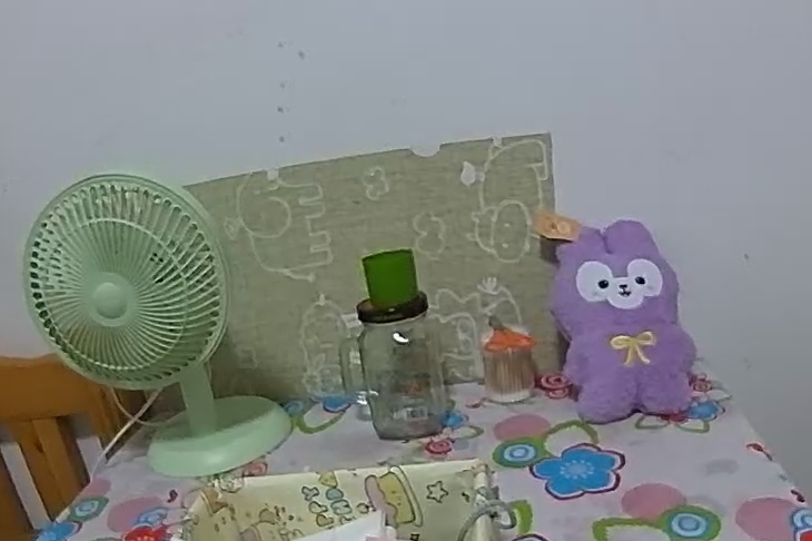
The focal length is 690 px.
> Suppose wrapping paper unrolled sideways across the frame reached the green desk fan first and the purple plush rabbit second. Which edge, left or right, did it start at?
left
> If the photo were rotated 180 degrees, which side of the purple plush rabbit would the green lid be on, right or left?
right
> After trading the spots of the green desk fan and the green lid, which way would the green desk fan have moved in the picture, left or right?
right
